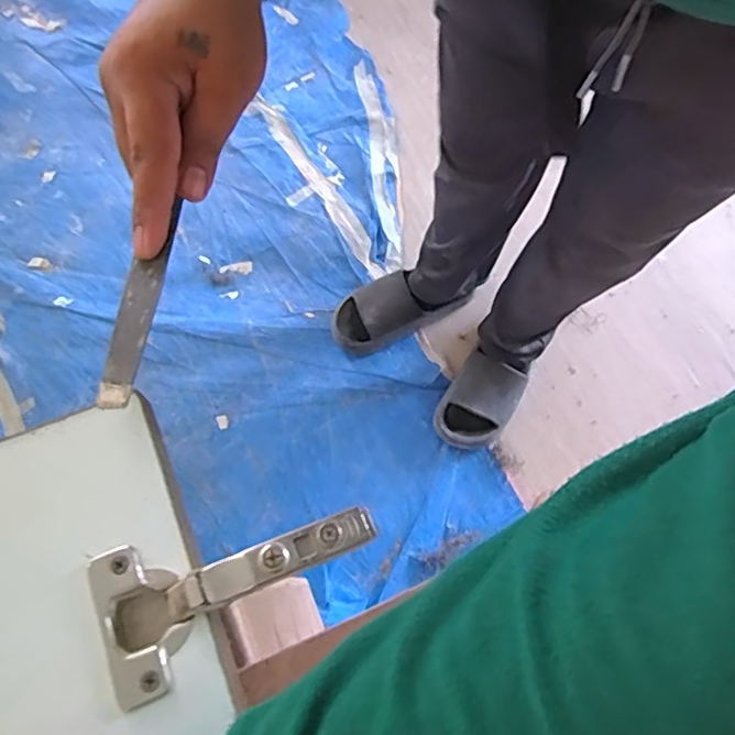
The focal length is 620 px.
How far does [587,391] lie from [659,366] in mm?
150

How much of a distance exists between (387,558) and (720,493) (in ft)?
2.98

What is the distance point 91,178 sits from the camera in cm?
119.3

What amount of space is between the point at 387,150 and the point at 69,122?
2.102ft

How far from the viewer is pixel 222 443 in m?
1.06

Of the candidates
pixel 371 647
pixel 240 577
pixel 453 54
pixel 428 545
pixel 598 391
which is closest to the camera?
pixel 371 647

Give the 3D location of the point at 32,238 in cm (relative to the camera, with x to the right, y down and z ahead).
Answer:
(-62.9, -24.3, 116.6)

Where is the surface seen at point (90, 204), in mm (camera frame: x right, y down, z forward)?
(-526, -310, 1179)

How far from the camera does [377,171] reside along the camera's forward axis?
1.22 meters

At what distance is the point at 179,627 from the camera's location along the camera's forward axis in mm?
259

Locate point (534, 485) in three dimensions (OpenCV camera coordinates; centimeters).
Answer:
(27.9, 19.8, 103.8)

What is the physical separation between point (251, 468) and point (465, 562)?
2.922ft

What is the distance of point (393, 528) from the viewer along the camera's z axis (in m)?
1.03

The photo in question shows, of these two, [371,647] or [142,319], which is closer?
[371,647]

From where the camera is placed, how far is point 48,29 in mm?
1288

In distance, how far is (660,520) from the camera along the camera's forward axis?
0.16 metres

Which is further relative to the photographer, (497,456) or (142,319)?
(497,456)

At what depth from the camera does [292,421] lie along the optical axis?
3.529 feet

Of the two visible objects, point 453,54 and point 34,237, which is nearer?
point 453,54

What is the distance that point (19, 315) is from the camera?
1.11 metres

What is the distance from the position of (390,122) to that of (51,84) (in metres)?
0.69

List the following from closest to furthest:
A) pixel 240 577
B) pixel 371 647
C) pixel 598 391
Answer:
pixel 371 647, pixel 240 577, pixel 598 391

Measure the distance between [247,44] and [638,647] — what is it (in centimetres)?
30.7
